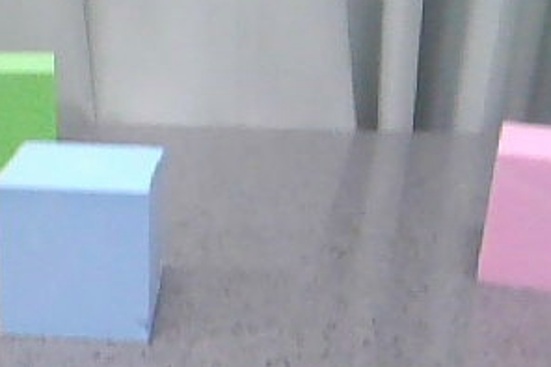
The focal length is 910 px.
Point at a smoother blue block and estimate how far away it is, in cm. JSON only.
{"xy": [79, 258], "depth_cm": 34.6}
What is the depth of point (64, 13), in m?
0.654
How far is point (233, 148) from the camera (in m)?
0.636
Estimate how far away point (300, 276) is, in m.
0.423
